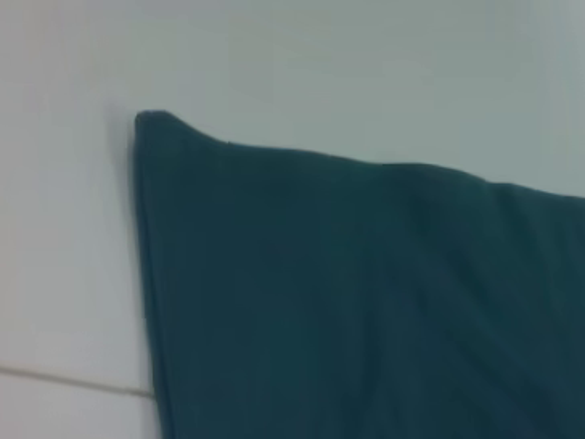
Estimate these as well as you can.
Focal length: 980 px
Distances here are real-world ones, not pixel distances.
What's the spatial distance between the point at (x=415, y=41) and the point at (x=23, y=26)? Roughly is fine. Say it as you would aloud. Twenty-one centimetres
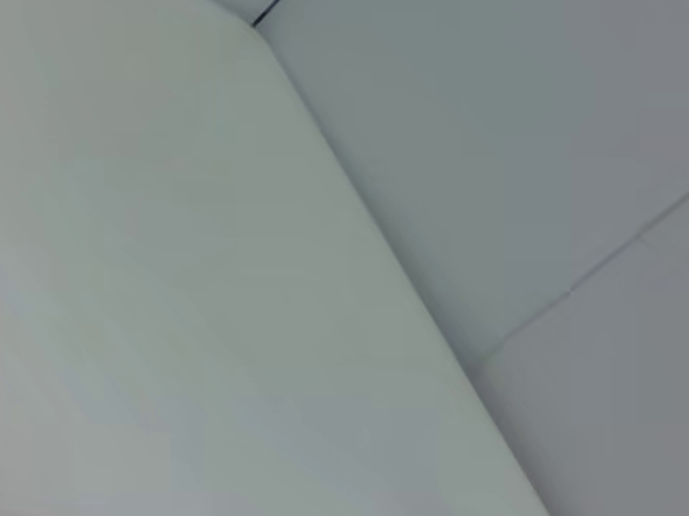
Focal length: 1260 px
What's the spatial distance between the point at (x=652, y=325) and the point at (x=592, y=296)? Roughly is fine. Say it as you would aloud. Five centimetres
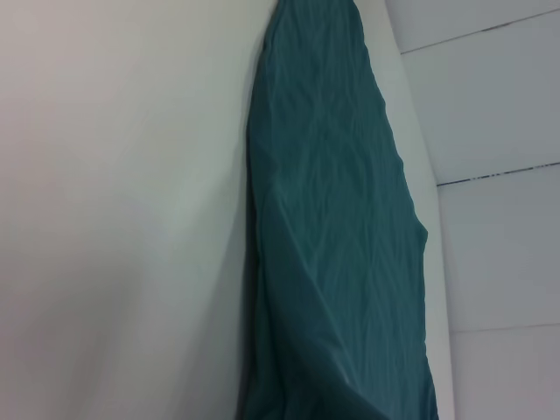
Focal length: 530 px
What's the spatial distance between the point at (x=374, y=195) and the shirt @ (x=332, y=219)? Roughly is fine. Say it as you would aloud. Eighteen centimetres
